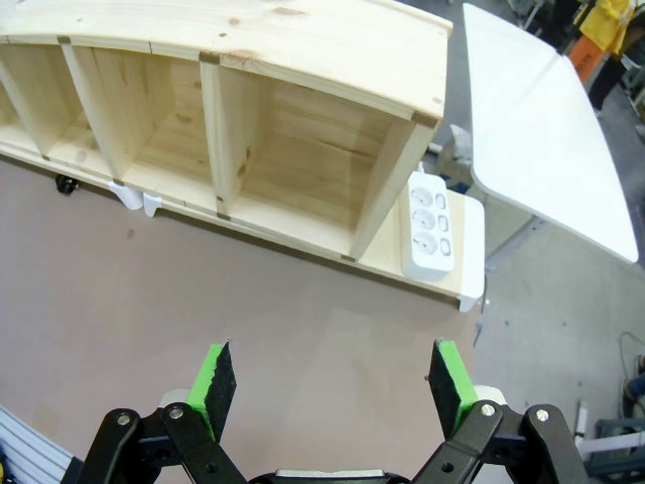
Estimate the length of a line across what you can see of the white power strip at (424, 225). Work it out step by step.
Real size: about 7.9 cm
Edge pixels: (401, 226), (451, 225)
Size in pixels = sqrt((451 - 401)^2 + (226 - 225)^2) = 50 px
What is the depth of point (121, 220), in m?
0.54
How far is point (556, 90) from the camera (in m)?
1.07
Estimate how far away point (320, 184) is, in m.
0.55
